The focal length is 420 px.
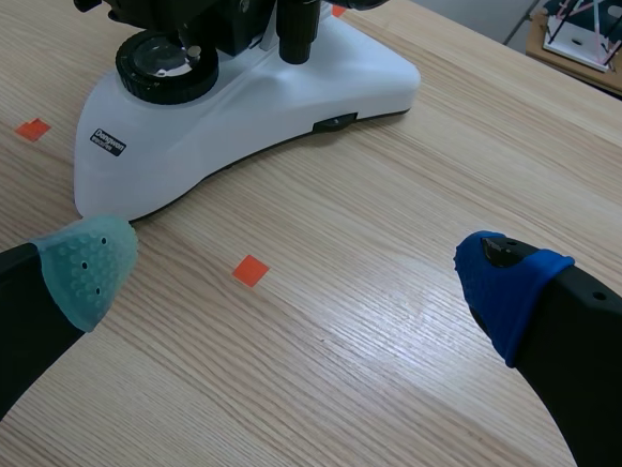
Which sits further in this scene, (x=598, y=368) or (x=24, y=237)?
(x=24, y=237)

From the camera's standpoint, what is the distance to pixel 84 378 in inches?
9.97

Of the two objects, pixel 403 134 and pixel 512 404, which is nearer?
pixel 512 404

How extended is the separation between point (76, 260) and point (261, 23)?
0.235 metres

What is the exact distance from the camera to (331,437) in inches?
9.87

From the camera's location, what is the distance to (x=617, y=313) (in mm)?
67

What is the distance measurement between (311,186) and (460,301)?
145mm

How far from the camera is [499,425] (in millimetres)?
263

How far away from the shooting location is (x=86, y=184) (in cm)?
27.6

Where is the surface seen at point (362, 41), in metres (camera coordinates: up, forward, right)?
(0.168, 0.364, 0.045)

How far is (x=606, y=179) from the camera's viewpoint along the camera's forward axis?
0.381 metres

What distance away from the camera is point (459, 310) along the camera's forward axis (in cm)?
30.0

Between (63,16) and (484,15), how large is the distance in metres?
1.187

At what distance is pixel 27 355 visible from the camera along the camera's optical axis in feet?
0.286

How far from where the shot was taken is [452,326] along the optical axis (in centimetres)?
29.4

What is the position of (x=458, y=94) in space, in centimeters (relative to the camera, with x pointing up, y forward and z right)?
(14.0, 41.5, 14.9)

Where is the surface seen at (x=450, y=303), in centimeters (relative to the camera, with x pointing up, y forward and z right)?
(-5.1, 30.2, 10.2)

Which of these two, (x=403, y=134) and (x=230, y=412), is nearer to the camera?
(x=230, y=412)

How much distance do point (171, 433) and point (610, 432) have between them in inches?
9.21

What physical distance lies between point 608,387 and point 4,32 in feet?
1.643

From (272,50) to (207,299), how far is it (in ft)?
0.614

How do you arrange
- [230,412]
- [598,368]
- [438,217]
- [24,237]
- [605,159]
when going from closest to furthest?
1. [598,368]
2. [230,412]
3. [24,237]
4. [438,217]
5. [605,159]

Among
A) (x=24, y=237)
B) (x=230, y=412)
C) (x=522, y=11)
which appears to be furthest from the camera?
(x=522, y=11)
